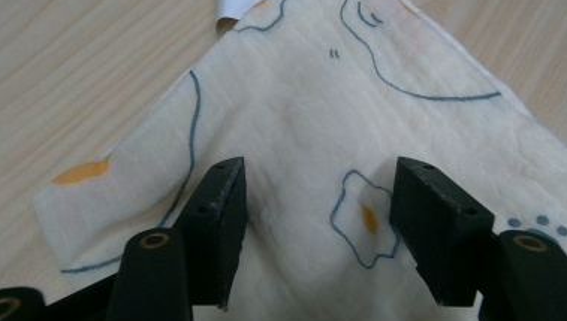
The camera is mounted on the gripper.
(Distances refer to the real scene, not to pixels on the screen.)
the point at 59,8 → the point at 63,64 length: 0.030 m
camera-to-point at 63,64 distance: 0.134 m
distance from camera to the point at 94,179: 0.102 m
distance from camera to the point at 440,112: 0.109 m
nearer to lens (the point at 311,53 / the point at 59,8): the point at 311,53
distance from camera to the point at 14,97: 0.130 m
